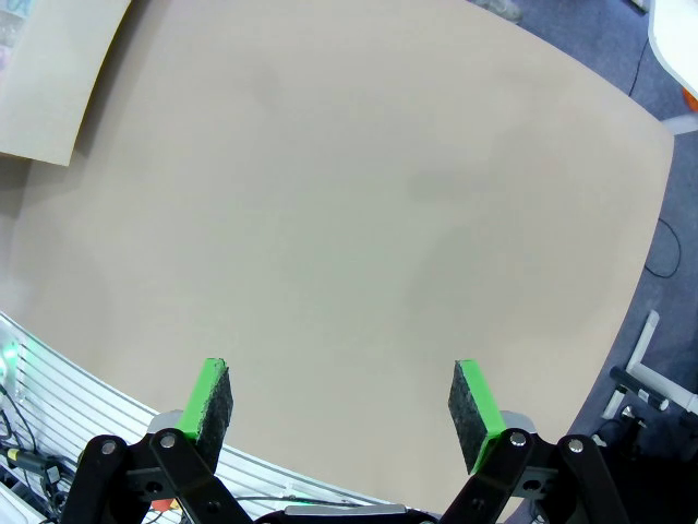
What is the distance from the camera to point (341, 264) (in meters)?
0.41

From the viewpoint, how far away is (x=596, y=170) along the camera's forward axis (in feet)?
1.29

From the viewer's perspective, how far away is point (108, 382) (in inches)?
17.11

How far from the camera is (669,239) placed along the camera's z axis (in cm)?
123.6

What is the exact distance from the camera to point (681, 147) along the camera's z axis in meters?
1.19

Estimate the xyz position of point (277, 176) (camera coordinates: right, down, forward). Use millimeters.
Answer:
(-75, -96, 397)

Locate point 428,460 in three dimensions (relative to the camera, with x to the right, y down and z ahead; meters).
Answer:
(0.096, 0.233, 0.439)

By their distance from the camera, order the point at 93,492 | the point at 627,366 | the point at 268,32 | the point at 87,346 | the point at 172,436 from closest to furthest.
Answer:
the point at 93,492, the point at 172,436, the point at 268,32, the point at 87,346, the point at 627,366

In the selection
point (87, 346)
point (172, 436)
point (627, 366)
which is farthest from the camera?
point (627, 366)

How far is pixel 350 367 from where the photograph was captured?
424 millimetres

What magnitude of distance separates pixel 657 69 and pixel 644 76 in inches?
4.45

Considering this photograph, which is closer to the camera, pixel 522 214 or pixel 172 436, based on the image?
pixel 172 436

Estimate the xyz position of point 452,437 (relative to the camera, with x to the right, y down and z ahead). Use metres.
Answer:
(0.122, 0.201, 0.434)

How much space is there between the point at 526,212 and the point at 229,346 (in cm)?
35.9

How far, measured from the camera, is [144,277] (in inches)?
16.30

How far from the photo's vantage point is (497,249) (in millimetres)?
405

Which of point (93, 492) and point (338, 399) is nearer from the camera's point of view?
point (93, 492)

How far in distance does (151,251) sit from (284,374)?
0.21 m

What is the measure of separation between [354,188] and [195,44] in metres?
0.25

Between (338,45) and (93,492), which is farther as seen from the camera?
(338,45)

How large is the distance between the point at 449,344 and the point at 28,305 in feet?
1.84

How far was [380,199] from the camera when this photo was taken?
400 mm

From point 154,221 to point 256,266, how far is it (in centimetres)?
13.0
